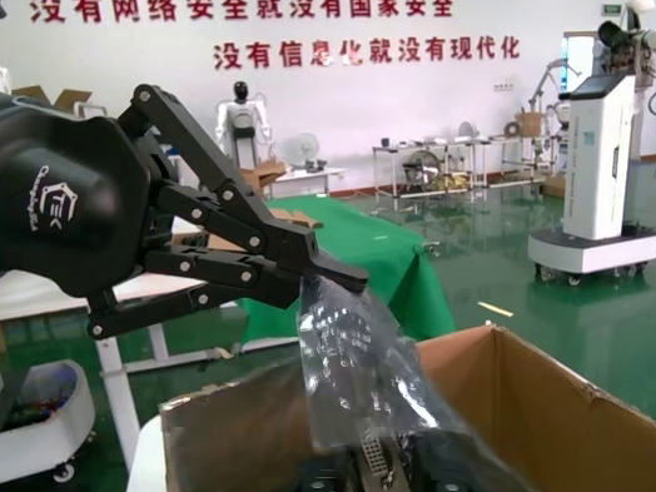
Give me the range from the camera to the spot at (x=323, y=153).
6.04 m
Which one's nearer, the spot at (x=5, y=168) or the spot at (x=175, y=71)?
the spot at (x=5, y=168)
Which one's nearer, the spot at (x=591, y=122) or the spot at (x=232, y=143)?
the spot at (x=591, y=122)
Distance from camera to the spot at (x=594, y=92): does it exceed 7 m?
no
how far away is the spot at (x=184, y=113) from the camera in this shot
0.22 m
